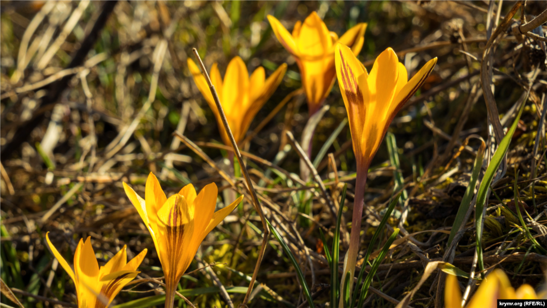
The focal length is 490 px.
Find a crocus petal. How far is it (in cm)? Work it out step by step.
Position in the image: (352, 92)
Opposite edges: (345, 46), (361, 156)
Size in pixels = √((361 - 345)² + (156 - 46)²) = 111 px
True size ≈ 3.9 cm
Depth = focal length × true size / size in pixels = 490 × 3.9 / 111 = 17.2 cm
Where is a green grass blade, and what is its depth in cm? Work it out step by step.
Position in the image: (487, 183)
Opposite edges: (481, 277), (522, 104)
Size in pixels = √((522 - 481)² + (277 - 104)²) = 178 px
True size ≈ 6.1 cm
Depth = focal length × true size / size in pixels = 490 × 6.1 / 178 = 16.8 cm
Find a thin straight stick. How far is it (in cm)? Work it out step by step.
Position in the image: (244, 173)
Opposite edges: (194, 48), (244, 305)
Size in pixels = √((244 - 194)² + (305 - 48)²) = 262 px
True size ≈ 9.5 cm
Depth = focal length × true size / size in pixels = 490 × 9.5 / 262 = 17.8 cm
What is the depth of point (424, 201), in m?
0.24
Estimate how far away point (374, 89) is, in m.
0.17
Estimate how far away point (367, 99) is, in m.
0.17
